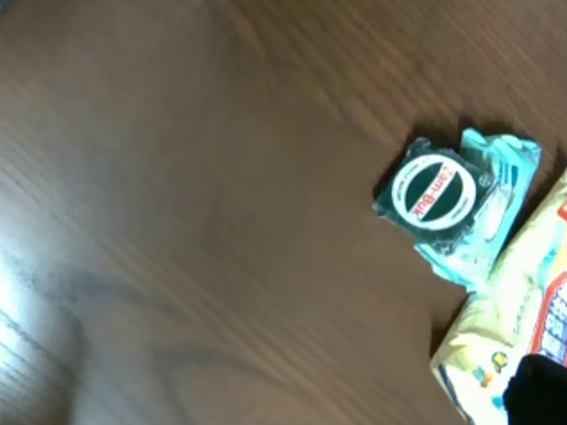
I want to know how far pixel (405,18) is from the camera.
about 0.436 m
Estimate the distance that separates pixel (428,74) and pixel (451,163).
about 0.078 m
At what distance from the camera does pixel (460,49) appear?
about 0.452 m
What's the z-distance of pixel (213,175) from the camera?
about 0.414 m
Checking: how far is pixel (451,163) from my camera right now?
about 0.416 m
